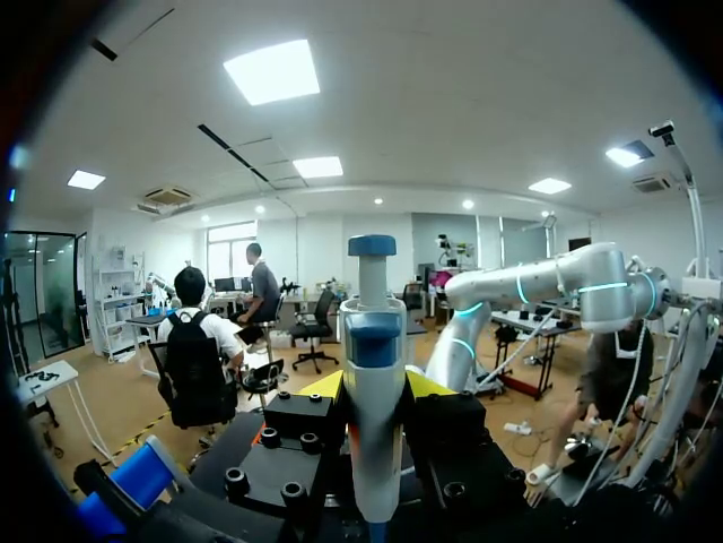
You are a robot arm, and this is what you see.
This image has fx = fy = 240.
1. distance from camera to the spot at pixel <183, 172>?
Depth: 7.0 ft.
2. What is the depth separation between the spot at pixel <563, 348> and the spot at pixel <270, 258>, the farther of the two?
Estimated 7.9 ft.
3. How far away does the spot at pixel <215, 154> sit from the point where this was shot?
The depth is 6.5 ft.
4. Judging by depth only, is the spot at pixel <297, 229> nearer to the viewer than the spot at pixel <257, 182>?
No.
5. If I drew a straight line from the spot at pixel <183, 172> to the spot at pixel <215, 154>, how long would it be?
It's about 2.2 ft.
